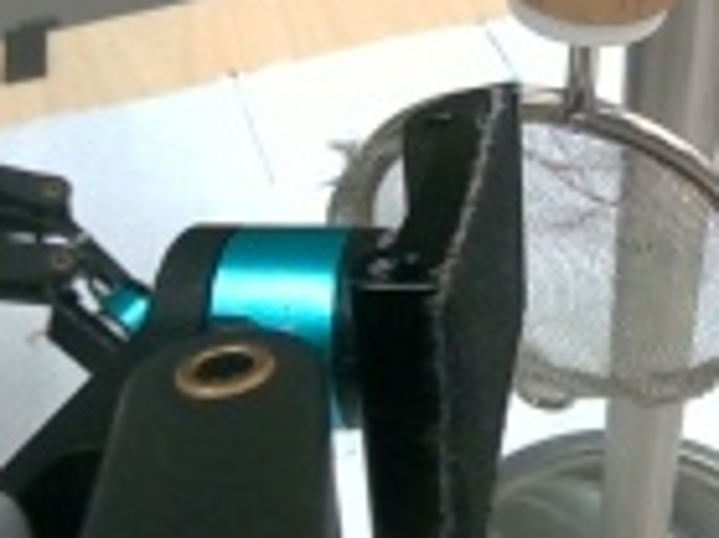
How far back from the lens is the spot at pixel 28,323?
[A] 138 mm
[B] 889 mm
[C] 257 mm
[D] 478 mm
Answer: D
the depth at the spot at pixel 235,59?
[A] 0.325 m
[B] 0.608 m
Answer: B
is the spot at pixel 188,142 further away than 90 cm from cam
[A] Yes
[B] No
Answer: B
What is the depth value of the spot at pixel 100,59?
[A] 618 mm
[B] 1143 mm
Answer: A
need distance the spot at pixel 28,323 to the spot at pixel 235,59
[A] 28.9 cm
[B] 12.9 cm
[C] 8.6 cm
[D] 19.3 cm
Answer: D
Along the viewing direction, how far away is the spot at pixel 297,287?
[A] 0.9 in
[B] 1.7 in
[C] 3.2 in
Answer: C
